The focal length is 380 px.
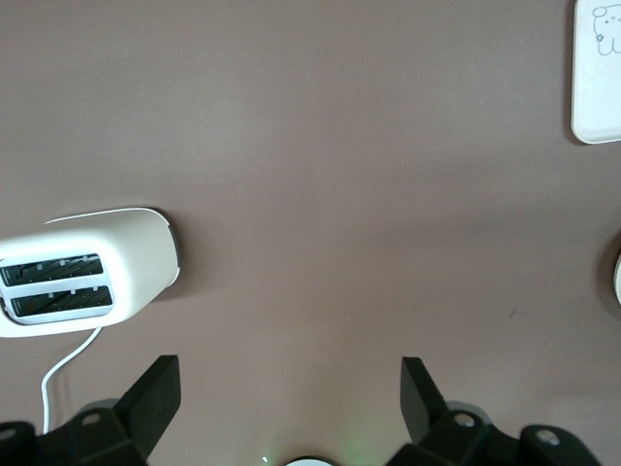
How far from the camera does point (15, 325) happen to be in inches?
18.66

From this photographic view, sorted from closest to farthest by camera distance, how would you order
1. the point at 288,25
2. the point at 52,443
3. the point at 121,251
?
the point at 52,443 → the point at 121,251 → the point at 288,25

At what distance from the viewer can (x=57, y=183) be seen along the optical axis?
1.927 ft

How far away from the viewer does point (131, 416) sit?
114 millimetres

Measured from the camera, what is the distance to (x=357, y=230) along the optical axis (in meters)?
0.597

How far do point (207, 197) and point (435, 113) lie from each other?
36.8cm

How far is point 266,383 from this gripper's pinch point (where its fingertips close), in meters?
0.543

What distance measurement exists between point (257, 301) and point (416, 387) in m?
0.521

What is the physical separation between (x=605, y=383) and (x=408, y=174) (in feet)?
1.686

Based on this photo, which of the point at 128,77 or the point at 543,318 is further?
the point at 543,318

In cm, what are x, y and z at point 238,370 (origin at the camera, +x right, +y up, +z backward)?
(-13.2, -23.4, -65.9)

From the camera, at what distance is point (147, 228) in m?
0.529

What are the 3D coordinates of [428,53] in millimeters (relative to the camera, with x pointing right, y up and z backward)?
(164, 262, -534)

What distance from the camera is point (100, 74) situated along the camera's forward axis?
0.548 m

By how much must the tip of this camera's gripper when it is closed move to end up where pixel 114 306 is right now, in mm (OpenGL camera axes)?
(-235, -23, -298)

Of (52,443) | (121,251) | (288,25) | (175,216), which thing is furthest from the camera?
(175,216)

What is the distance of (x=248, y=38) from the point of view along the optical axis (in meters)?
0.533

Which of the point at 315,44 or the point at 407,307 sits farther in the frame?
the point at 407,307

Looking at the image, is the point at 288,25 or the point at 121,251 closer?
the point at 121,251

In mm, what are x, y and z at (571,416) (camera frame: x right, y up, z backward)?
(461, -320, -668)

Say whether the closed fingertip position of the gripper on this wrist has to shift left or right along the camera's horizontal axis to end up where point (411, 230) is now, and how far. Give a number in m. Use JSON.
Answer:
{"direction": "right", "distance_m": 0.166}

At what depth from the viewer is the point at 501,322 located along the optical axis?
0.629m

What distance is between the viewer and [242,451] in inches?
27.51

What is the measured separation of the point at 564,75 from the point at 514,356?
0.452 m

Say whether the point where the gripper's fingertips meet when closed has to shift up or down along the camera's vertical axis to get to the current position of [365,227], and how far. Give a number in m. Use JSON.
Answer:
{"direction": "up", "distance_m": 0.077}

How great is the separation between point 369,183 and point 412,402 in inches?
18.51

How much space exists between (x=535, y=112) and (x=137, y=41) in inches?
23.18
